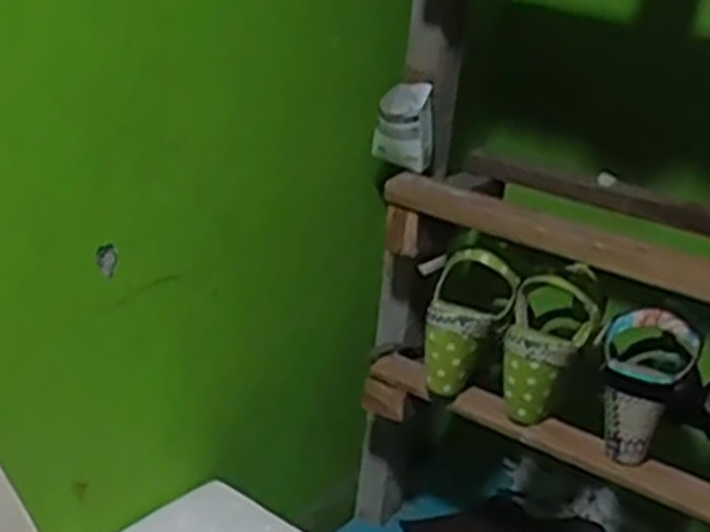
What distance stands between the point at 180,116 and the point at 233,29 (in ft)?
0.292

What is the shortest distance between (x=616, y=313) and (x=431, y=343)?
0.176 m

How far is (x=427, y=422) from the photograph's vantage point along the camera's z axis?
49.04 inches

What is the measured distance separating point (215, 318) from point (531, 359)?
11.85 inches

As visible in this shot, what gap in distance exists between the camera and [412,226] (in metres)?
0.917

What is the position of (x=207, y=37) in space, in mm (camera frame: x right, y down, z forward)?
(-123, -191, 784)

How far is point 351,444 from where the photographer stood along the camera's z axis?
43.15 inches

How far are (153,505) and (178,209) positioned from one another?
0.283m

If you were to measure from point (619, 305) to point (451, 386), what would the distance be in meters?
0.179

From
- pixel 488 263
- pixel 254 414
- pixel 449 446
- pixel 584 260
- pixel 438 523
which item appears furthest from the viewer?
pixel 449 446

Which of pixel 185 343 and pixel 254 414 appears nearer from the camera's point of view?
pixel 185 343

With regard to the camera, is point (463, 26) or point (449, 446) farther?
point (449, 446)

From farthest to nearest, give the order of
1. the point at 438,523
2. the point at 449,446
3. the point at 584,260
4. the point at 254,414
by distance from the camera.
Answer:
the point at 449,446
the point at 438,523
the point at 254,414
the point at 584,260

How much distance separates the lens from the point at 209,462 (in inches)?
37.16

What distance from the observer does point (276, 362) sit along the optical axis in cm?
100.4

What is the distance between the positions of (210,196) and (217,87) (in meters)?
0.099

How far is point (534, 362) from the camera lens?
848 millimetres

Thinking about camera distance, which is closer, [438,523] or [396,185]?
[396,185]

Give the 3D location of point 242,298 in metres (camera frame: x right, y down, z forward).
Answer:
(-0.111, 0.033, 0.930)

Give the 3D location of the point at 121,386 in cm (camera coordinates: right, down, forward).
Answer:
(-20.4, 10.5, 81.6)

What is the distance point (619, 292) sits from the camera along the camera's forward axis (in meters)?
0.839

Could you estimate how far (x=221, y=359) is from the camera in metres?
0.936

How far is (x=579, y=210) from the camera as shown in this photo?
3.218ft
